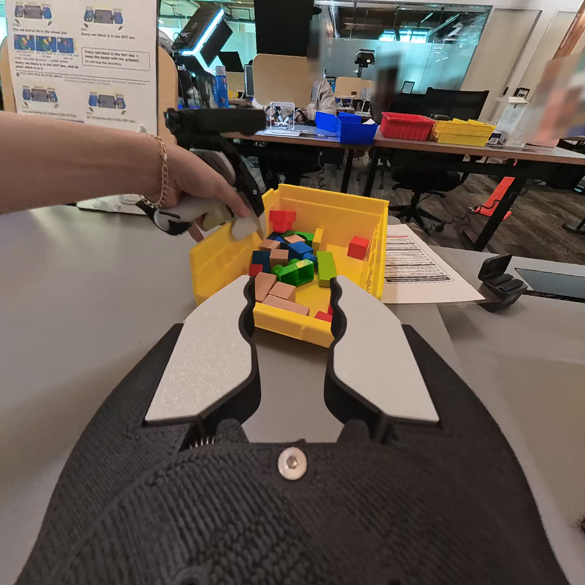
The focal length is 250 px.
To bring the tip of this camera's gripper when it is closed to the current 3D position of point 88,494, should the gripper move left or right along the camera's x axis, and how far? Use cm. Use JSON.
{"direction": "left", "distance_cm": 4.1}

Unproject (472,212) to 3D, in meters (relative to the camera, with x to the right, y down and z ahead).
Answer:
(2.039, -0.901, 2.777)

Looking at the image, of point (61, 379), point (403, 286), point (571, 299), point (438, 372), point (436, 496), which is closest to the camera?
point (436, 496)

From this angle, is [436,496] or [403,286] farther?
[403,286]

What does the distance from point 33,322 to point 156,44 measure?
1.636 feet

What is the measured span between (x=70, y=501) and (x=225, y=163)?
0.311m

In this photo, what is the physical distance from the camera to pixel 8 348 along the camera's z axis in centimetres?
28.2

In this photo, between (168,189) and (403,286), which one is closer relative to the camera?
(168,189)

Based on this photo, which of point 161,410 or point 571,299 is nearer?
point 161,410

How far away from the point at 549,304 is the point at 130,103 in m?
0.920

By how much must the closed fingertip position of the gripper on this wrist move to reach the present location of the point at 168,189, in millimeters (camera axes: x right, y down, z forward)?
(-133, -103, 118)

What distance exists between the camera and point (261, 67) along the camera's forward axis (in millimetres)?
1371

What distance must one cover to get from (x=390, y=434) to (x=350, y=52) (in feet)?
22.976

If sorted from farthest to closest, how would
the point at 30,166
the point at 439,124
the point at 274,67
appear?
the point at 439,124 → the point at 274,67 → the point at 30,166

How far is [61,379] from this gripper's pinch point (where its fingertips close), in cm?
28.6

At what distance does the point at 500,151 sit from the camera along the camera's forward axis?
1.383 metres

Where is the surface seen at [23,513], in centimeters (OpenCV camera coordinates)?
(-19.7, 16.2, 17.9)

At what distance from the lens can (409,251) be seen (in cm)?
51.0

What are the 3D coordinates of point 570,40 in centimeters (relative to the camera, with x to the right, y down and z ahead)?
(481.0, -435.7, 424.6)

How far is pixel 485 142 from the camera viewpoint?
1.448 m

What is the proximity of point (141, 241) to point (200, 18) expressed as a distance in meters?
1.527

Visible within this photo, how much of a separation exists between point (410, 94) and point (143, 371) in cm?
305.1

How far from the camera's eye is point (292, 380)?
0.273m

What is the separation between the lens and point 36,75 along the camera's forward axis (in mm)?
456

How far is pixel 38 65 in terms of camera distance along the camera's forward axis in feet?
1.485

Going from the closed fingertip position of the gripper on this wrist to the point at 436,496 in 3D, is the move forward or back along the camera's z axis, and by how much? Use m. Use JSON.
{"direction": "back", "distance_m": 0.100}

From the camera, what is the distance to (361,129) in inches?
54.16
